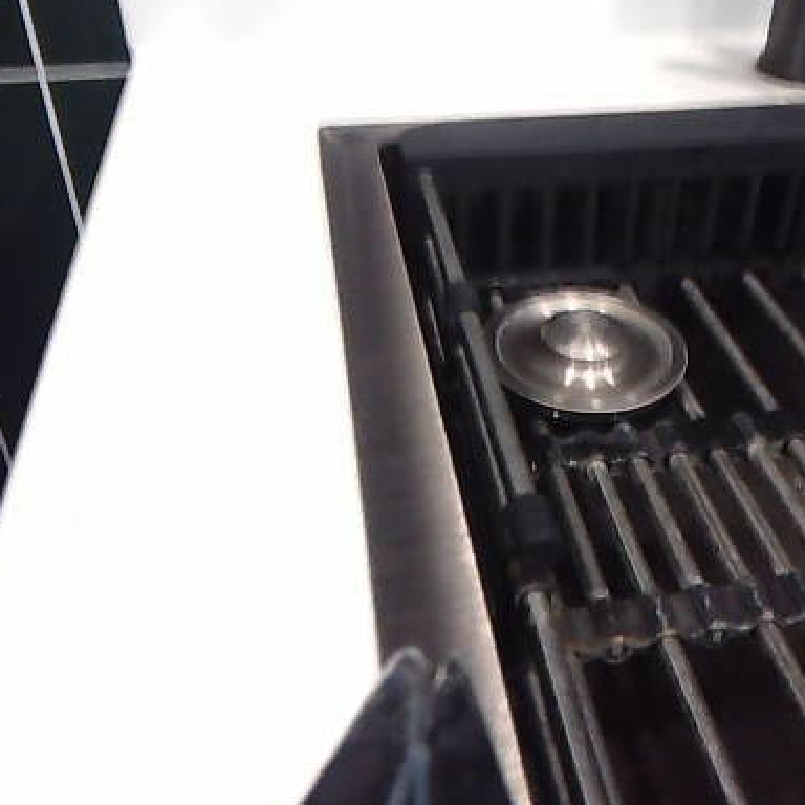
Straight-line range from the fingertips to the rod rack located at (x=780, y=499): 27 cm.
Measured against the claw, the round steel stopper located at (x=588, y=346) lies right.
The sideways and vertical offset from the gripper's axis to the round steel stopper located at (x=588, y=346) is 3 cm to the right and 12 cm down.
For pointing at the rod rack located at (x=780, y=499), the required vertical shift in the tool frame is down.
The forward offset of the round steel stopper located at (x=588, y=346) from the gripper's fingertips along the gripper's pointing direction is 27 cm.
